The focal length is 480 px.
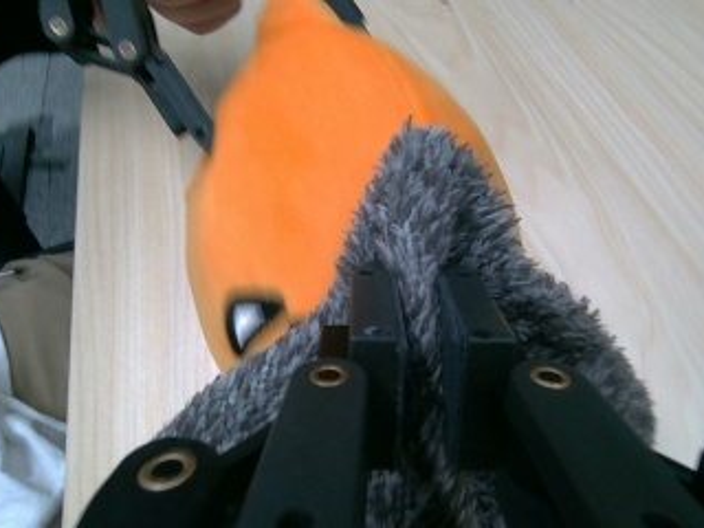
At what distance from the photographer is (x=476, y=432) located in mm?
71

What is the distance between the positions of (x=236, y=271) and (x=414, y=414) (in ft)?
0.20

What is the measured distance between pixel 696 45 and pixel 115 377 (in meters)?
0.38

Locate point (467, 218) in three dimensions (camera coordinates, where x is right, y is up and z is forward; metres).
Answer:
(0.023, 0.009, 0.096)

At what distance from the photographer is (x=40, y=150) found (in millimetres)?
1296

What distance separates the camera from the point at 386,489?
0.258 feet

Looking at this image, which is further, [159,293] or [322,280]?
[159,293]

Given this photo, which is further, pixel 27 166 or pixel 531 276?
pixel 27 166

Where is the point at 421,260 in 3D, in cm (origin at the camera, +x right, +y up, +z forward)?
(1.3, 0.1, 8.9)

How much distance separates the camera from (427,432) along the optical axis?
0.08 metres

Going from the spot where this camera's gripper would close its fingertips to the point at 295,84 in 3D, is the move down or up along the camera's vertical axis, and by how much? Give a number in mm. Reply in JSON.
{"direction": "up", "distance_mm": 61}

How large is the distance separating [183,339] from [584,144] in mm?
233

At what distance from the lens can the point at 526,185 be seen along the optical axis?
0.25 metres

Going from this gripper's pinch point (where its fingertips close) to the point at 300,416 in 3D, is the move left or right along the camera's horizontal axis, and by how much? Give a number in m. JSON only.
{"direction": "left", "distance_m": 0.018}

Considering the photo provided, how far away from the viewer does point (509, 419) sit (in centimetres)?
6.4

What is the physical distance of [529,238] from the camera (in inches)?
9.13

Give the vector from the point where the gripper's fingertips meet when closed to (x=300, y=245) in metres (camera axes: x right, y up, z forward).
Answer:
(-0.024, 0.011, 0.003)

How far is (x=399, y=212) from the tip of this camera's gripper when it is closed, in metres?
0.03

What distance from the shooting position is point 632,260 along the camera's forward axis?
0.22m

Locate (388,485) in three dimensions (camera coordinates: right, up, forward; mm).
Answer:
(6, -37, 79)

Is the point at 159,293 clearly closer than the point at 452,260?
No

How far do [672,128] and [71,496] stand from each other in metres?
0.34

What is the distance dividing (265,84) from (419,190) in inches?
3.29

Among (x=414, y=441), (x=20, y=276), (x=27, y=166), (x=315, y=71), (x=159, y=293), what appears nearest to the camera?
(x=414, y=441)

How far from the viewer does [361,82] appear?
129 mm

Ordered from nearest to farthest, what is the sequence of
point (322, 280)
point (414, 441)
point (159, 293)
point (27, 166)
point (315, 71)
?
point (414, 441), point (322, 280), point (315, 71), point (159, 293), point (27, 166)

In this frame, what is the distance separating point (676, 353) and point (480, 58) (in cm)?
21.2
